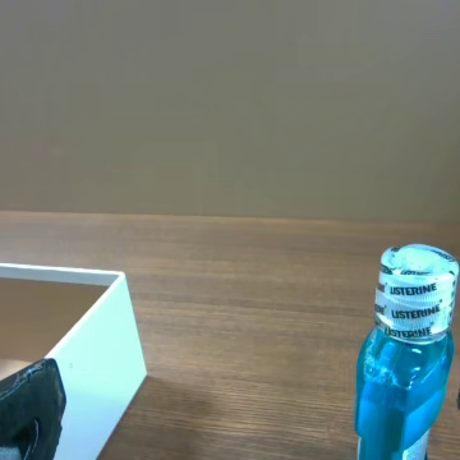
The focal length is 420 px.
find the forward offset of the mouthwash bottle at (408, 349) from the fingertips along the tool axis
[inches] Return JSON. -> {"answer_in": 2.3}
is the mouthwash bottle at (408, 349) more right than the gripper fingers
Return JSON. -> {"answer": true}
